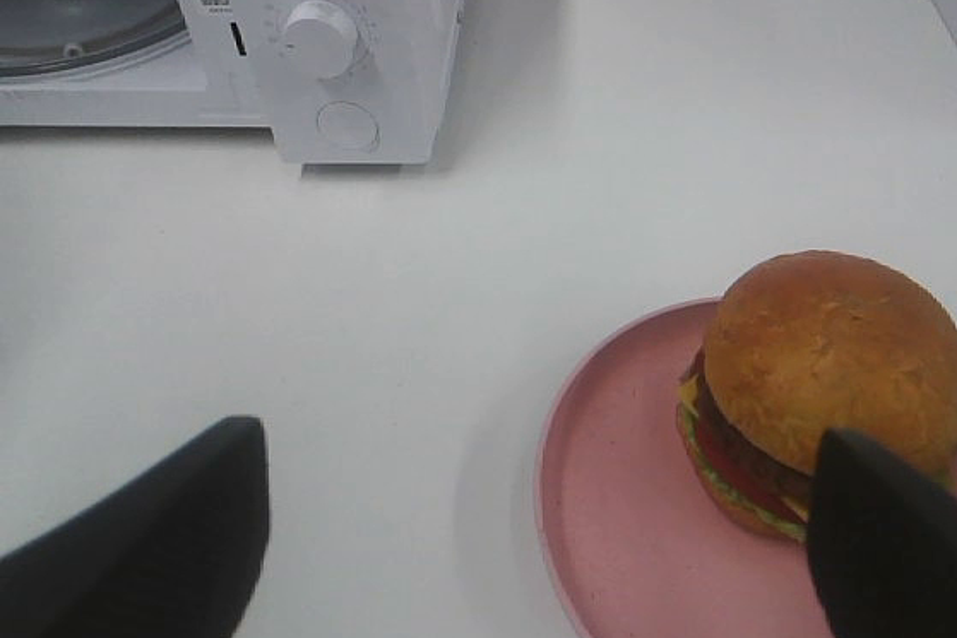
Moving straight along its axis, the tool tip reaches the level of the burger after 166 millimeters.
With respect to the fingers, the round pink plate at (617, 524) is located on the right.
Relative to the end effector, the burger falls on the right.
